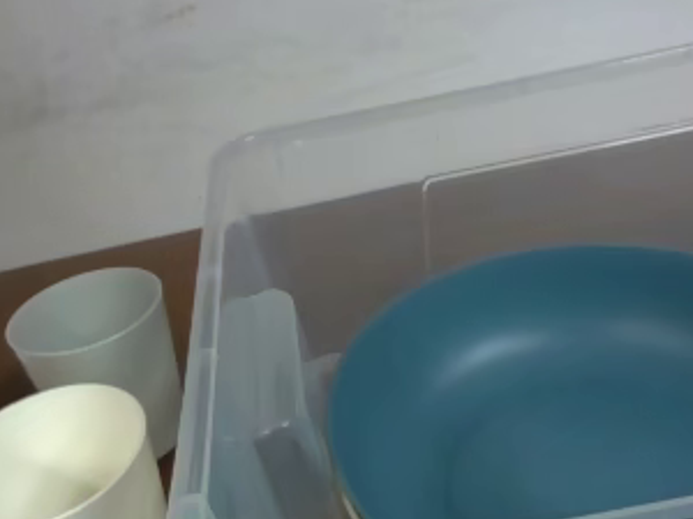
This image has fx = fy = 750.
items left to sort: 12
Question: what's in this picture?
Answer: a blue bowl sits in a clear plastic bin, with two pale cups next to the bin on a brown surface by a whitish wall.

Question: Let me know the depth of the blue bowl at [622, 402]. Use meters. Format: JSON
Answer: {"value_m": 0.318}

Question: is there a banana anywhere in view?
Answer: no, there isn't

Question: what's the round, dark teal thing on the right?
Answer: a bowl

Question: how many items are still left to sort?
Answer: 12 items

